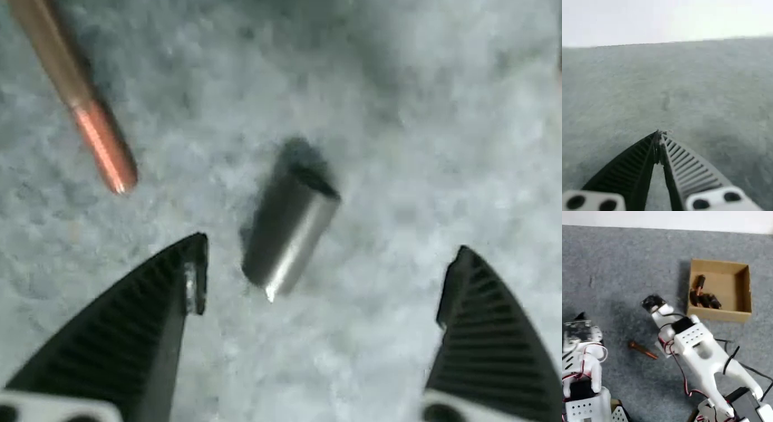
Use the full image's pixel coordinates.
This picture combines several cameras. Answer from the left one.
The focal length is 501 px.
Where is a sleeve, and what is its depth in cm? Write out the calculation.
Location: (290, 228)
Endpoints: (255, 285), (316, 173)
Apparent span = sqrt((316 - 255)^2 + (285 - 173)^2) = 128 px
True span: about 3.8 cm
Distance from the camera = focal length * true span / apparent span = 501 * 3.8 / 128 = 14.9 cm
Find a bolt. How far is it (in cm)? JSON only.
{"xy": [54, 55], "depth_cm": 13.2}
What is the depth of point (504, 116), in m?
0.145
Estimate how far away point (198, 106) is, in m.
0.143
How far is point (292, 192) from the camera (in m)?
0.142
